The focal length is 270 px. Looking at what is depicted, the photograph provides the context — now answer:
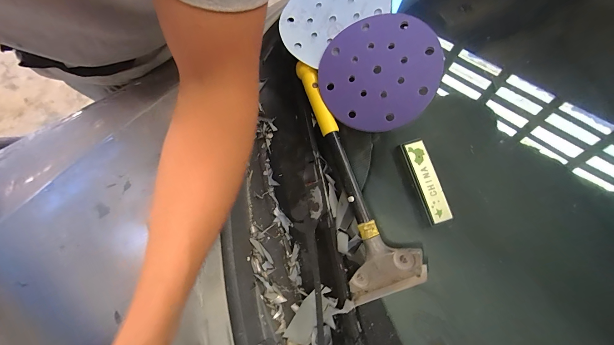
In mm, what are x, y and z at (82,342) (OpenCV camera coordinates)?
(-261, 198, 315)

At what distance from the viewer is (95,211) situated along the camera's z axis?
35.4 cm

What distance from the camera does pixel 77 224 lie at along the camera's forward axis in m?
0.350

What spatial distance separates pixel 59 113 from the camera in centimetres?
138.6

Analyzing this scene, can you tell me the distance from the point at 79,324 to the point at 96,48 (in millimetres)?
341

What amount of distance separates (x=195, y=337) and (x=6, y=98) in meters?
1.849

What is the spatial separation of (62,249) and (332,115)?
0.383 meters

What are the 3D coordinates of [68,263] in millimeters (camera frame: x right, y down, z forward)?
(-297, 114, 337)

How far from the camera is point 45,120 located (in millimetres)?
1431

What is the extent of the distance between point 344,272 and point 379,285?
4.7 centimetres

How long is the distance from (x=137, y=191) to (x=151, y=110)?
0.381ft

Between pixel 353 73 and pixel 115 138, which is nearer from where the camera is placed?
pixel 353 73

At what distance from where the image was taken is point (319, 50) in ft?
1.182

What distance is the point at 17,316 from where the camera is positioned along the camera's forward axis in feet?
1.075

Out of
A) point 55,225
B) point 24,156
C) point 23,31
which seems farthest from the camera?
point 24,156

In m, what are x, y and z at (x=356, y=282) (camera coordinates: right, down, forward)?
(0.063, 0.139, 0.342)

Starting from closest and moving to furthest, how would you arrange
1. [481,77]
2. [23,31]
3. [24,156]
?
[23,31]
[24,156]
[481,77]

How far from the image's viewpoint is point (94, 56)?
369mm

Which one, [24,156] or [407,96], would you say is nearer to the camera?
[407,96]

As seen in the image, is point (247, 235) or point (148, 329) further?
point (247, 235)

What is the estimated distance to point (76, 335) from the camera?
317 millimetres

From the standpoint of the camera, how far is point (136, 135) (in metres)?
0.376

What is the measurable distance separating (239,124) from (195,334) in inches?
10.11
